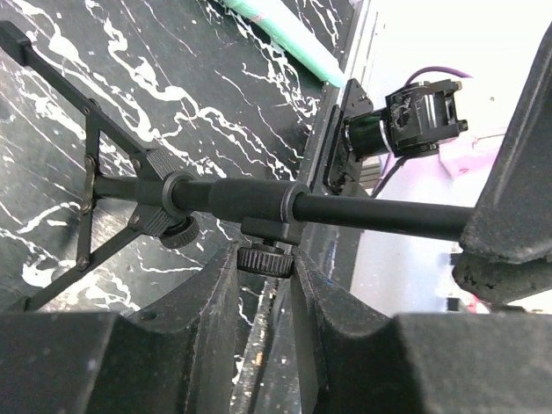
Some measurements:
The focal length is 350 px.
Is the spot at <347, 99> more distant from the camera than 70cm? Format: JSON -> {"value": false}
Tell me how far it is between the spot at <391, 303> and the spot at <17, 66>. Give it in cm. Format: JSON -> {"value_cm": 55.1}
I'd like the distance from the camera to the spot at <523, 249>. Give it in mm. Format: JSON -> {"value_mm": 76}
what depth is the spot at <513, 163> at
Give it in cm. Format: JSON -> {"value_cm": 8.7}
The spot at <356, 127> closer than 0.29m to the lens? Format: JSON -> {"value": false}
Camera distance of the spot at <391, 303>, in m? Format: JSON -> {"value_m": 0.558}
